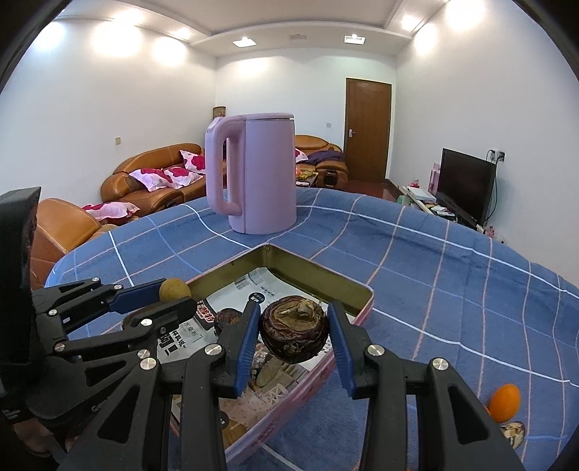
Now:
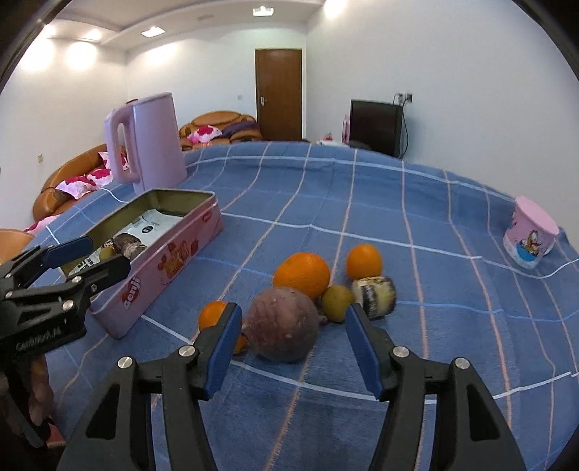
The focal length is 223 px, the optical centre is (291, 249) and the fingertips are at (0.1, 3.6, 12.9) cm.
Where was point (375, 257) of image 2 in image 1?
[516, 399]
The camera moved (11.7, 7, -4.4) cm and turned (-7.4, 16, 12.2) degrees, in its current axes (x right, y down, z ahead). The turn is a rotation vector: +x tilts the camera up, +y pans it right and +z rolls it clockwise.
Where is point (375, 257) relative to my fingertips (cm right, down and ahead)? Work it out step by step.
Same point in image 1: (516, 399)
Lens distortion: too large to triangulate
Depth by eye ~ 18.9 cm
Right of the camera ~ 7.5 cm
Down from the camera ~ 0.7 cm
Offset = (right, down, depth) - fingertips = (7.5, 0.7, 18.9) - (0.1, 3.6, 12.9) = (7.4, -2.9, 6.0) cm
Would closing now pinch that exact spot? no
